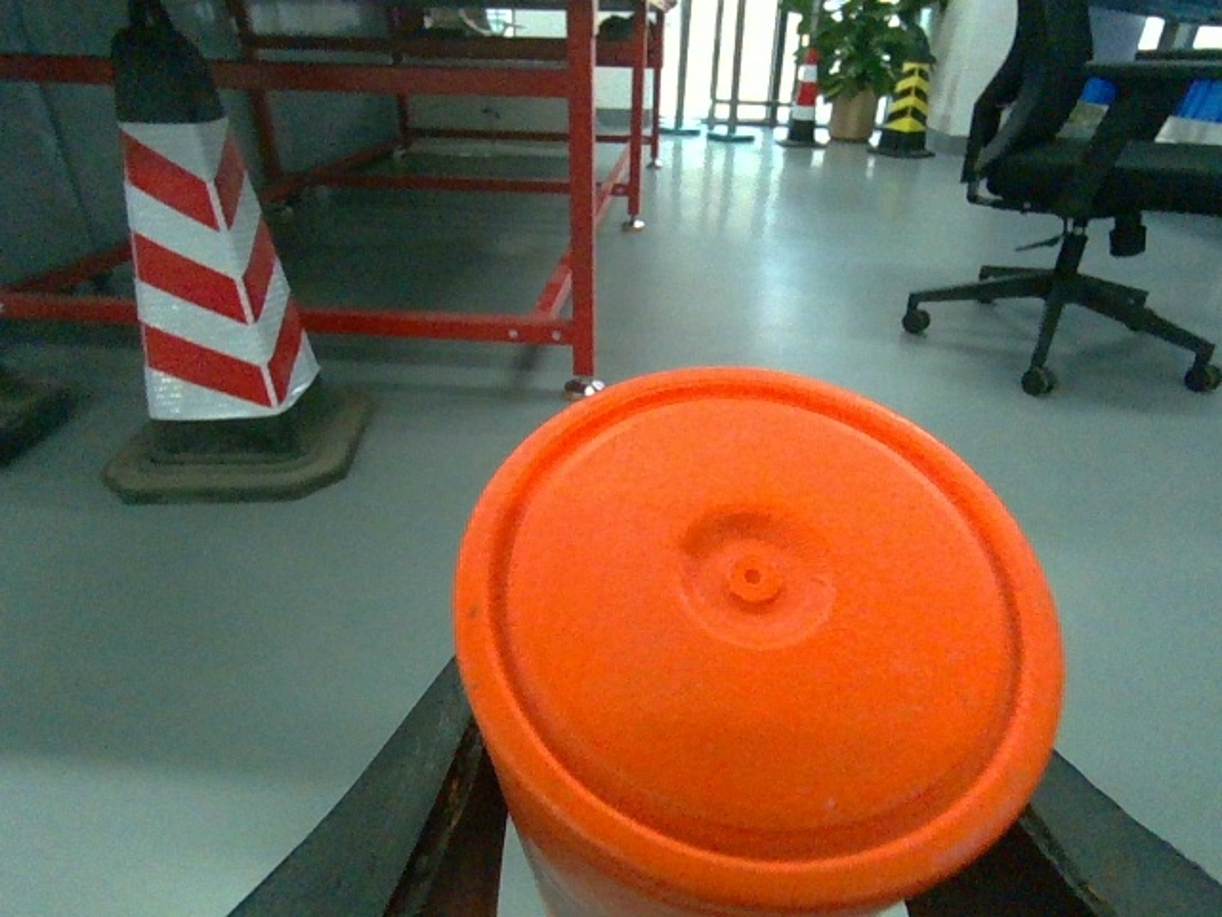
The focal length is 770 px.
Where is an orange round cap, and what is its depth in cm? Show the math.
Location: (757, 621)
Edges: (457, 639), (1058, 639)
Size in the image = 1058 - 457 = 601 px
Physical size ≈ 4.9 cm
Depth = focal length * physical size / size in the image = 770 * 4.9 / 601 = 6.3 cm
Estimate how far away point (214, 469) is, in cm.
116.9
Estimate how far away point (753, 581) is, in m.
0.064
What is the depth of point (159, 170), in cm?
102.4
